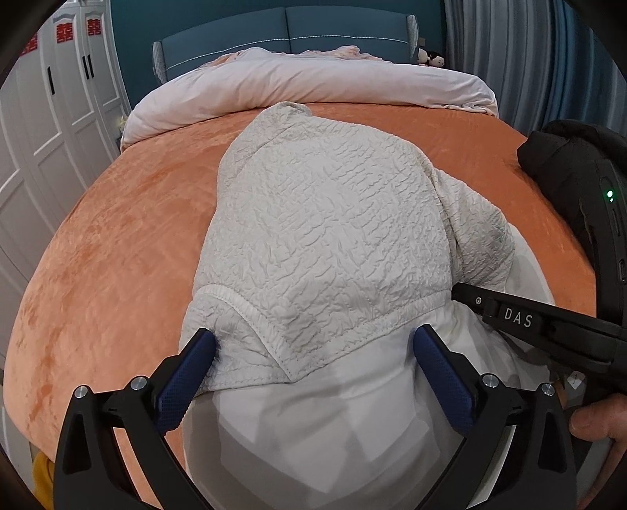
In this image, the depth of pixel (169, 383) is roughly 6.7 cm.
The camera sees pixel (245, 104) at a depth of 72.5 cm.
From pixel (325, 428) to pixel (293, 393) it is 2.2 cm.
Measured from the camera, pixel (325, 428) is 8.9 cm away.
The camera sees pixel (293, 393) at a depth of 9.7 cm.
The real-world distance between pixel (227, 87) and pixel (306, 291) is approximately 90.3 cm.
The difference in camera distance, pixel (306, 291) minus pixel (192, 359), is 2.4 cm.
